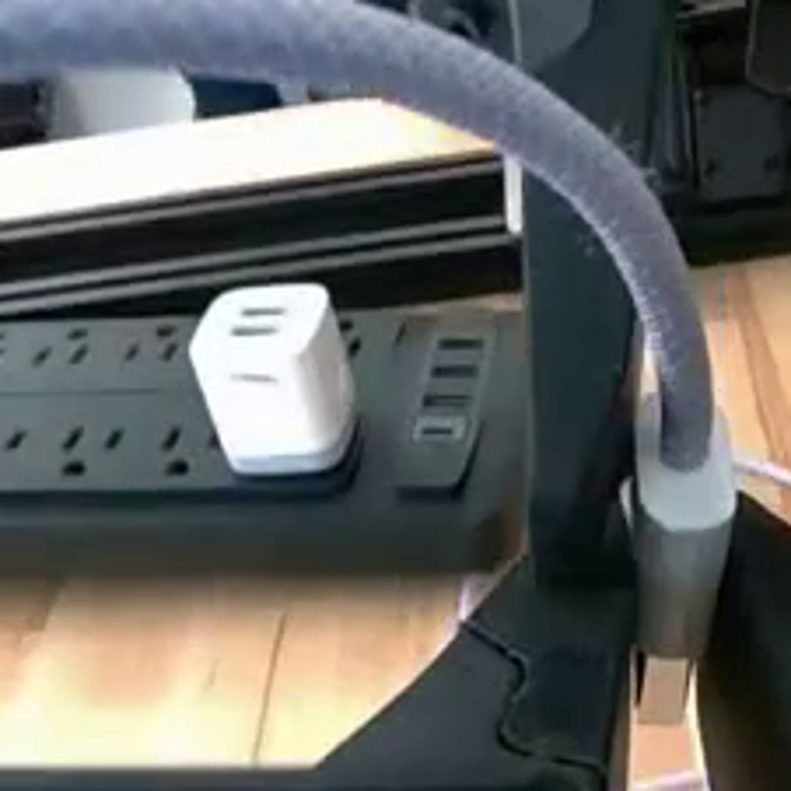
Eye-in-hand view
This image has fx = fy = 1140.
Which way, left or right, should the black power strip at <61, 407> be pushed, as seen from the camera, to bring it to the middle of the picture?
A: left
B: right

B

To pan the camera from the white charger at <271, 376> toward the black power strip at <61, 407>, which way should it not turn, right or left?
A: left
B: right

B

